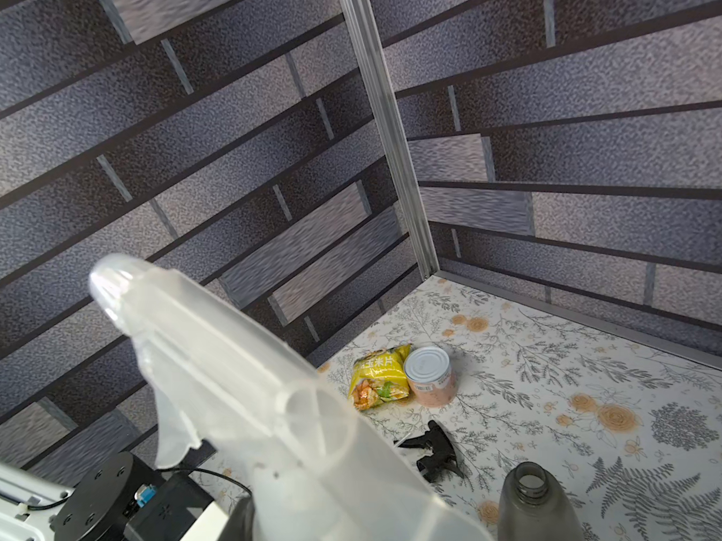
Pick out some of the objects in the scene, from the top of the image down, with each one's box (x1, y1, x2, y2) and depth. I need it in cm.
- yellow snack bag: [349, 344, 412, 410], 63.3 cm
- pink jar: [404, 346, 456, 408], 57.8 cm
- black spray nozzle: [394, 420, 464, 482], 50.9 cm

